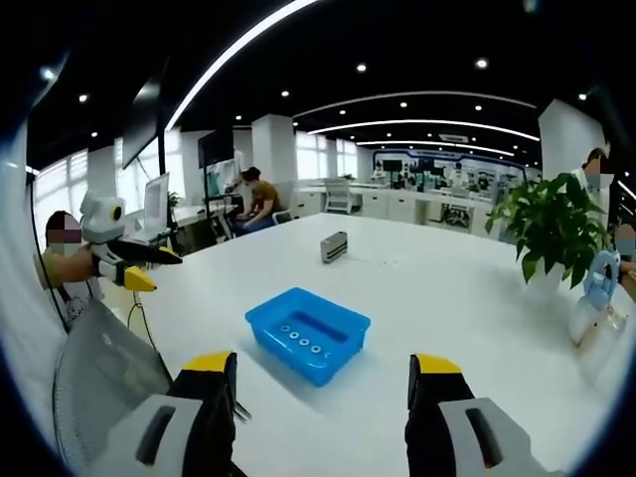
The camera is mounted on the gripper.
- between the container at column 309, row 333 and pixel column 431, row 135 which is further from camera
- Pixel column 431, row 135, by depth.
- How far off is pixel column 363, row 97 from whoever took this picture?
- About 297 cm.
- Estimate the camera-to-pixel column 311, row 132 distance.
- Pixel column 311, row 132 sits about 506 cm away.
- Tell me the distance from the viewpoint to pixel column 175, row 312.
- Looks like 39 cm.
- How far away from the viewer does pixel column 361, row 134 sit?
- The camera is 531 cm from pixel column 361, row 134.
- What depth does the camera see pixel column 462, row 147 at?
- 423 cm from the camera.
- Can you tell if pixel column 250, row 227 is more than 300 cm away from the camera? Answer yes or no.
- no
